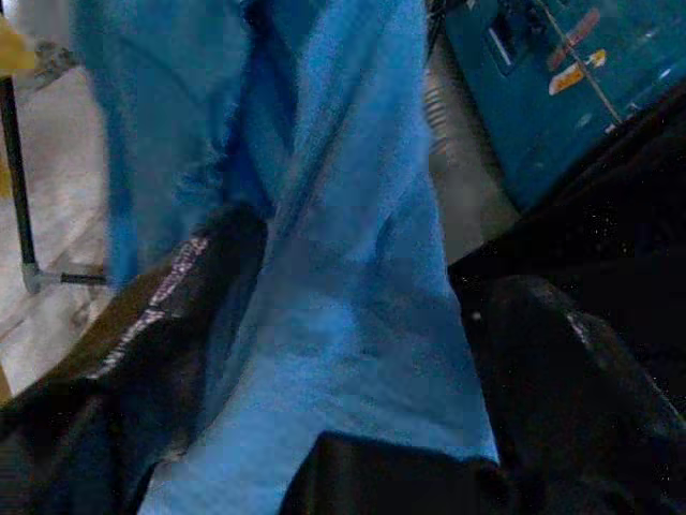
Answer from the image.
### Judging from the image, how far is the spot at pixel column 300, row 235 from the spot at pixel column 31, row 197? Report lengths in centimeters. Reply in plain English.
Close to 93.9cm.

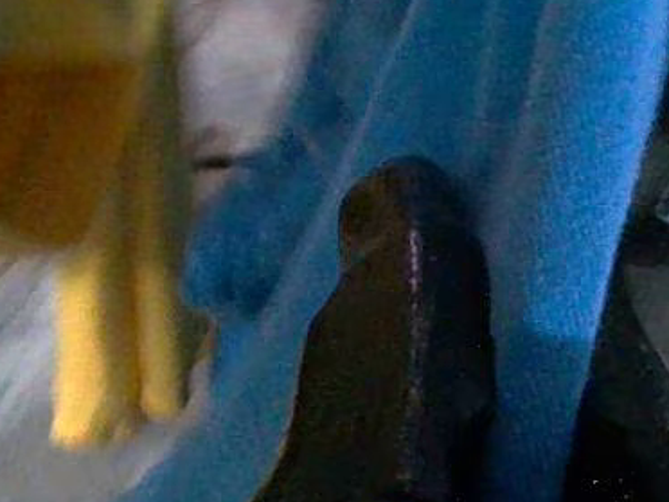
### Judging from the image, how far is the spot at pixel column 612, row 366 from the spot at pixel column 349, row 218? Report lengths in centimeters. Reply in plain English.
Close to 3.7cm.

